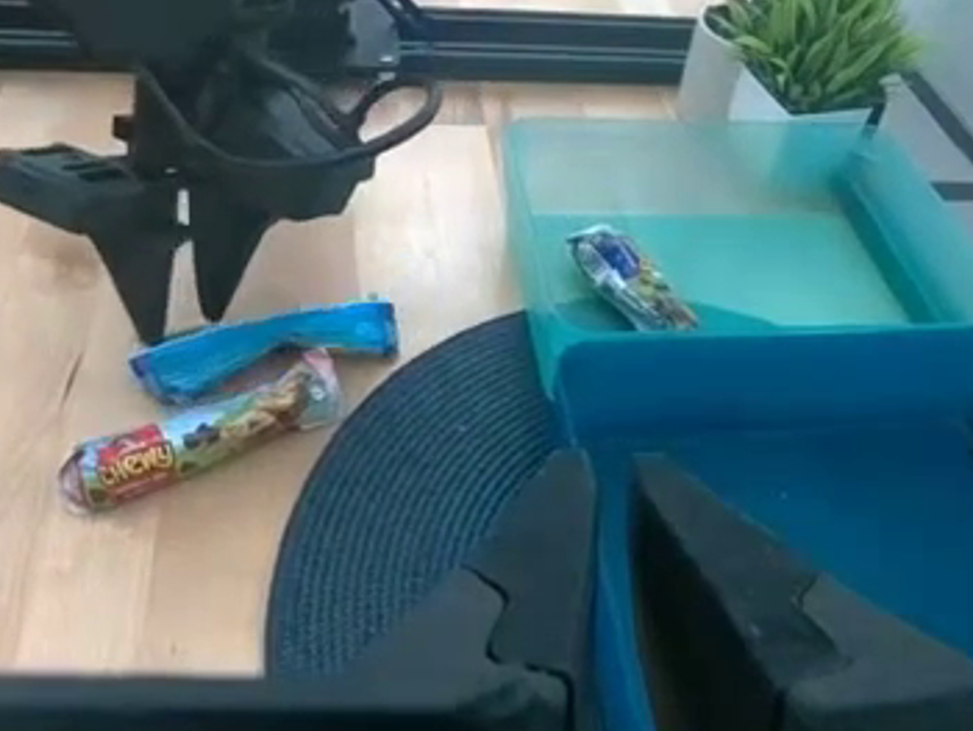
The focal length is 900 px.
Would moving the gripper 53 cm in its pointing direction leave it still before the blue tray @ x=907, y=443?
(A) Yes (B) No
(B) No

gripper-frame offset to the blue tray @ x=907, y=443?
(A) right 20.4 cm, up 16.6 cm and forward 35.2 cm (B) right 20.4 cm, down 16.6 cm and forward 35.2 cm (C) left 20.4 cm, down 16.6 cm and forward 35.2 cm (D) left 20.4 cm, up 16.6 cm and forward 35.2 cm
(B) right 20.4 cm, down 16.6 cm and forward 35.2 cm

